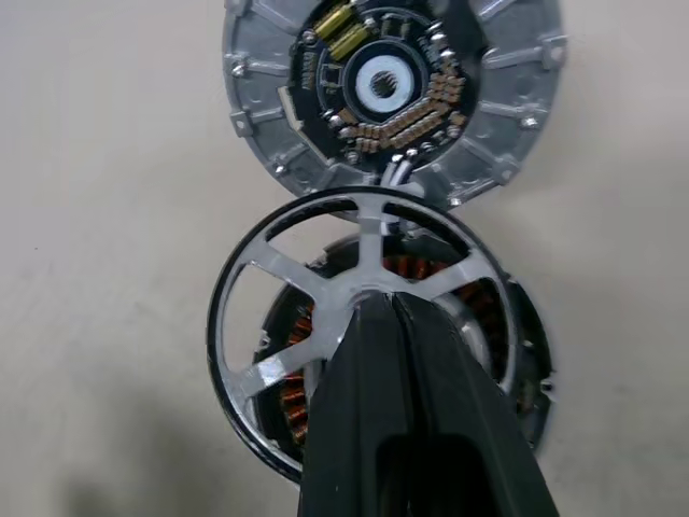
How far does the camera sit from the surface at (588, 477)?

12.6 cm

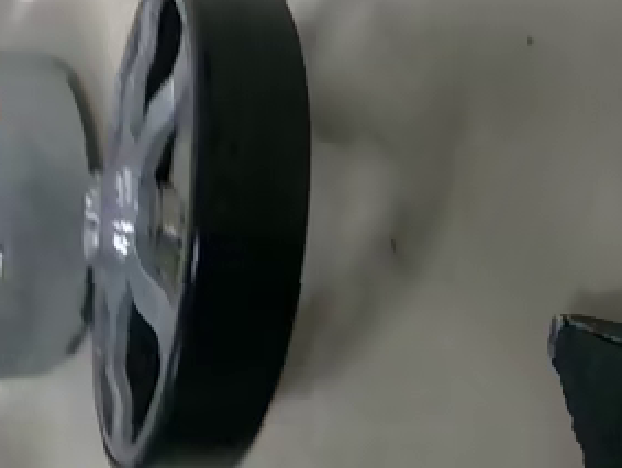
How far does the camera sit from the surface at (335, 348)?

14.5 cm

